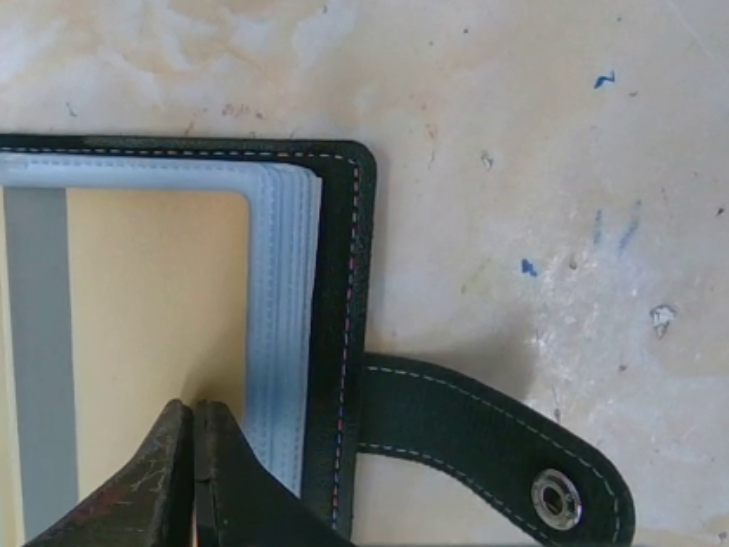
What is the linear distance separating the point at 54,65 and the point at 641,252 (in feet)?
0.39

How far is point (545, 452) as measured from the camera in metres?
0.13

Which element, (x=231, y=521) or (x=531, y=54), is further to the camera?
(x=531, y=54)

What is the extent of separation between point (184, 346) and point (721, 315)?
10.1cm

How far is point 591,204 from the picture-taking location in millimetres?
149

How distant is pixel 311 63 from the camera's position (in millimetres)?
144

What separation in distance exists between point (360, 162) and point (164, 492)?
3.05 inches

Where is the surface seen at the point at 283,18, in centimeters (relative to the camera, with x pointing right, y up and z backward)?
(-1.6, 4.8, -14.3)

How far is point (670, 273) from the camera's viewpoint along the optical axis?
0.495ft

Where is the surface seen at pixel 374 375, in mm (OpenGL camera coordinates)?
(1, -21, -153)

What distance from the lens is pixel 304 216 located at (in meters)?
0.14

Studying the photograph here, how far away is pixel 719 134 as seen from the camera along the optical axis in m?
0.15

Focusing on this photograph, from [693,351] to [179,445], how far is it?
0.324ft

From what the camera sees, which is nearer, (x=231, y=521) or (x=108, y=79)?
(x=231, y=521)

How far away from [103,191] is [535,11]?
85 mm

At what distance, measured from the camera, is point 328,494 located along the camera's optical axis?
0.512 feet

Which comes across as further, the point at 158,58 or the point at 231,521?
the point at 158,58

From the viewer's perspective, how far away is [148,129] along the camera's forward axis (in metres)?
0.15

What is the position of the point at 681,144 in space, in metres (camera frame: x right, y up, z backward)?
(0.055, 0.022, -0.147)

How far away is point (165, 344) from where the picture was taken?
146 millimetres

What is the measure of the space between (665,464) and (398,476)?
5.1 centimetres
